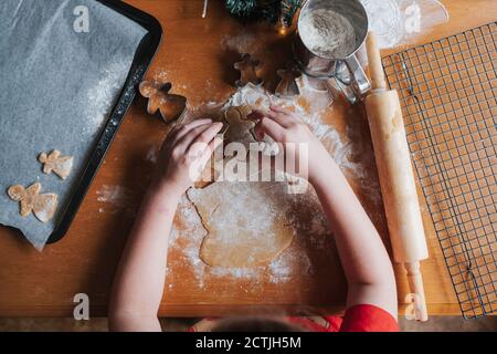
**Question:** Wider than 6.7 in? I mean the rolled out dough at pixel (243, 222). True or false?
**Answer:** False.

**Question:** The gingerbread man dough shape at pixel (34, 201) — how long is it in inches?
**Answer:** About 3.0 in.

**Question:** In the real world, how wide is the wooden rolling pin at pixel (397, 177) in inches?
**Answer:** About 1.8 in.

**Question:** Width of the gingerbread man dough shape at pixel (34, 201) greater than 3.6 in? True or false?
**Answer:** False.

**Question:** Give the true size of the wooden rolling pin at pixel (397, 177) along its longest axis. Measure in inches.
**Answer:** About 16.7 in.

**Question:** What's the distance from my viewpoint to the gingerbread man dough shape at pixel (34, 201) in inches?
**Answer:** About 33.7 in.

